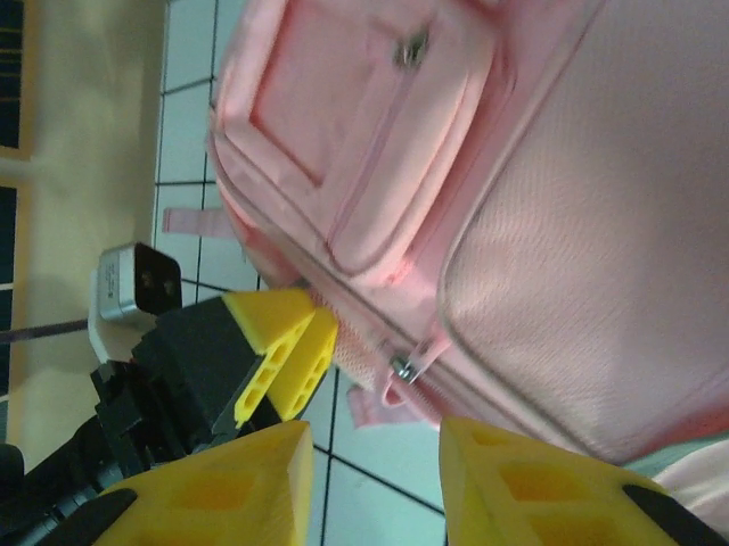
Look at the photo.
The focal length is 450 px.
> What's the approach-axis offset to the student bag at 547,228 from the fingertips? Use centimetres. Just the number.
6.1
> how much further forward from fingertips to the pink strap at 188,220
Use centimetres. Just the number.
36.9
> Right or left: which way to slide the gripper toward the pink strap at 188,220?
left
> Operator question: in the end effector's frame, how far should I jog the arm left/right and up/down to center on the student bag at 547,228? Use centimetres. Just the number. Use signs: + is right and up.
(5.4, 2.5)
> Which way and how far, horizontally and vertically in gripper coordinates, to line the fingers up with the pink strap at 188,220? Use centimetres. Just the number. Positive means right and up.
(-18.4, -8.0)
